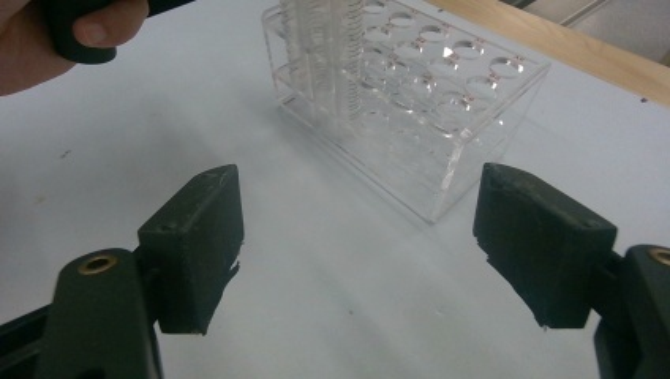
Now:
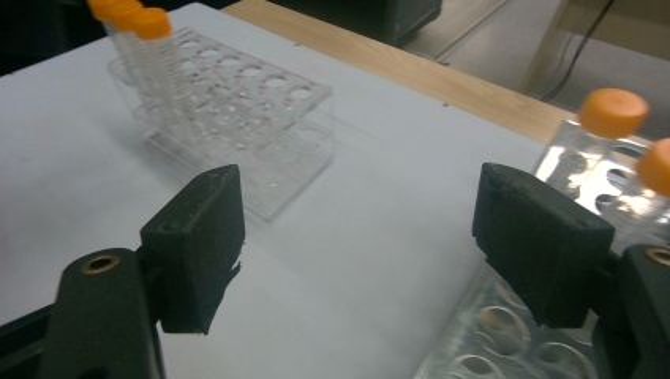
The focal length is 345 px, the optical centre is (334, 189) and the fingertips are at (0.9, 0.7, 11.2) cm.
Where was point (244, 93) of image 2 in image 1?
[428, 65]
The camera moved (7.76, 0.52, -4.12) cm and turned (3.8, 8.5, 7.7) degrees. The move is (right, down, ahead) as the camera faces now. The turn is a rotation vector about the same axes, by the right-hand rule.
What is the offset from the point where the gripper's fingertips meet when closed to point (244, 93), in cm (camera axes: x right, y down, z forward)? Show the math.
In image 1: (428, 65)
Lens distortion: small
Without the rotation = (428, 65) rotated by (-3.8, -8.5, -7.7) degrees = (359, 85)
Parallax in x = 359 - 244 = 115 px
Pixels from centre = 359 - 334 = 25 px
Depth = (focal length * move right - pixels from centre * move ahead) / parallax = (345 * 7.76 - 25 * (-4.12)) / 115 = (2677.2 - (-103)) / 115 = 2780.2 / 115 = 24.2 cm
Right of the camera = (x - centre x) * depth / focal length = (244 - 334) * 24.2 / 345 = -6.3 cm
Down from the camera = (y - centre y) * depth / focal length = (93 - 189) * 24.2 / 345 = -6.7 cm
Offset = (right, down, depth) - fingertips = (-6.3, -6.7, 24.2) - (0.9, 0.7, 11.2) = (-7.2, -7.4, 13.0) cm
If I closed now, would that point be between the fingertips? no
